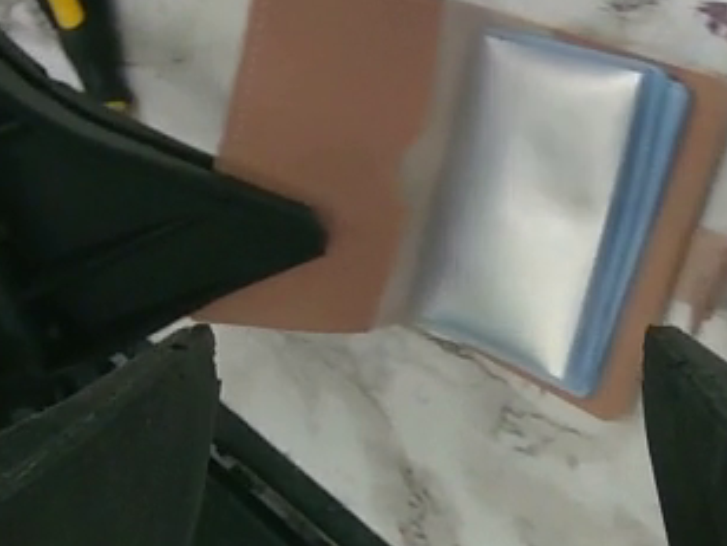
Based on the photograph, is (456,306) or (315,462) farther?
(315,462)

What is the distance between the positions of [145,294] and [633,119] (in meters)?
0.14

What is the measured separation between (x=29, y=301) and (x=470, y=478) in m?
0.15

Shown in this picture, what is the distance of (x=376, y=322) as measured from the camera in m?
0.28

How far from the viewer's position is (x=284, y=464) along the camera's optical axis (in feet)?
1.19

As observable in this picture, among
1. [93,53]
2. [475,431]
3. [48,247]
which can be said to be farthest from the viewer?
[93,53]

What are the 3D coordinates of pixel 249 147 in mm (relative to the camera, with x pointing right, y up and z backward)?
(-30, 33, -250)

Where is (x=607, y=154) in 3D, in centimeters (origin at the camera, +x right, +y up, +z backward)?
(7.1, 3.4, -26.2)

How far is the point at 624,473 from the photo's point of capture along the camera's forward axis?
0.28m

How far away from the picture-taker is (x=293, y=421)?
0.36 meters

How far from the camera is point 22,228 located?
0.23 m

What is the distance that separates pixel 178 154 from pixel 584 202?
11.6 cm

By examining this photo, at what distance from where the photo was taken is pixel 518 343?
289 mm

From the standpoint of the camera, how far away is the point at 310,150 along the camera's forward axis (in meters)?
0.25

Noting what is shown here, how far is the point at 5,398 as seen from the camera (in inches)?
9.14

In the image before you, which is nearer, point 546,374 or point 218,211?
point 218,211

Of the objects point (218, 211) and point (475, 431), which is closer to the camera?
point (218, 211)

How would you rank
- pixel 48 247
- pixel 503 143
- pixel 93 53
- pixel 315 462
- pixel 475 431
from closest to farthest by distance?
pixel 48 247 < pixel 503 143 < pixel 475 431 < pixel 315 462 < pixel 93 53

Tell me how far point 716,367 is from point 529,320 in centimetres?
16.9

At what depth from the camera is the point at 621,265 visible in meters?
0.27

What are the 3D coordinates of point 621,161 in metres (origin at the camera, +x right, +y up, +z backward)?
(0.074, 0.032, -0.259)

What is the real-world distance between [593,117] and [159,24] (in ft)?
0.63
